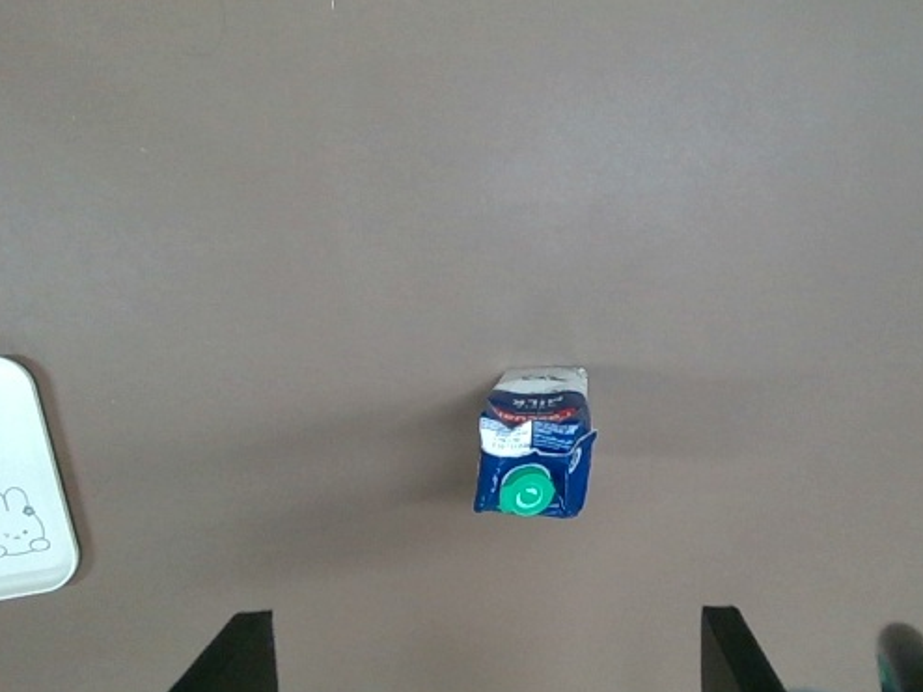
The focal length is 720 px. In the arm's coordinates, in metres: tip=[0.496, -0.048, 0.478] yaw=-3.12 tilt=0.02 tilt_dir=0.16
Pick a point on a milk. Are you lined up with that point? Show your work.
Milk: at (532, 444)
Where the gripper would land: (527, 361)
Error right in the picture ≈ 0.006 m
Error up in the picture ≈ -0.028 m
Picture right, in the arm's axes = (cos(yaw), sin(yaw)) = (cos(-3.12), sin(-3.12)) = (-1.000, -0.022)
Picture up, in the arm's axes = (-sin(yaw), cos(yaw)) = (0.022, -1.000)
Move = error right × picture right + error up × picture up = 0.006 × (-1.000, -0.022) + (-0.028) × (0.022, -1.000) = (-0.007, 0.028) m
New position = tip + move = (0.496, -0.048) + (-0.007, 0.028) = (0.489, -0.020) m
Length of the move = √((-0.007)² + 0.028²) = 0.029 m
Lined up (within 0.02 m)? 0.029 ≥ 0.02, so no
